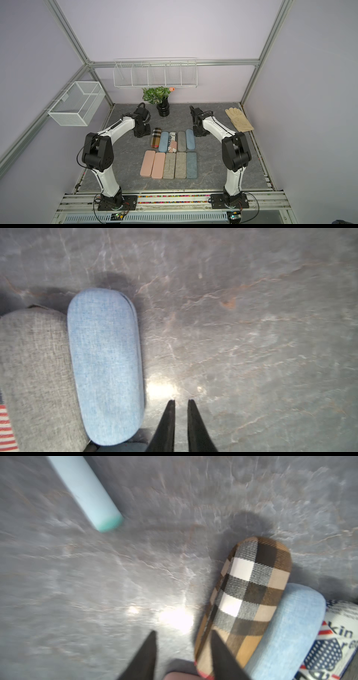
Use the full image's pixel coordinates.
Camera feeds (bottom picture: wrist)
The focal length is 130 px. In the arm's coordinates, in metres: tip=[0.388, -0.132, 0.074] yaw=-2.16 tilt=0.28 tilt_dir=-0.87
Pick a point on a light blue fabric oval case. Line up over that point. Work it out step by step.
Light blue fabric oval case: pixel (286, 630)
Spot straight below the gripper: (176, 600)
Gap right in the image: about 0.109 m
Gap up in the image: about -0.017 m
Image right, in the arm's axes = (cos(yaw), sin(yaw)) = (cos(-2.16), sin(-2.16)) = (-0.556, -0.831)
Image up, in the arm's axes = (-sin(yaw), cos(yaw)) = (0.831, -0.556)
Move = gap right * image right + gap up * image up = 0.109 * (-0.556, -0.831) + (-0.017) * (0.831, -0.556) = (-0.075, -0.081) m
Target = tip + move = (0.388, -0.132) + (-0.075, -0.081) = (0.313, -0.213) m
Distance to move = sqrt((-0.075)^2 + (-0.081)^2) = 0.110 m
Lined up before the move (within 0.02 m)? 0.110 >= 0.02, so no
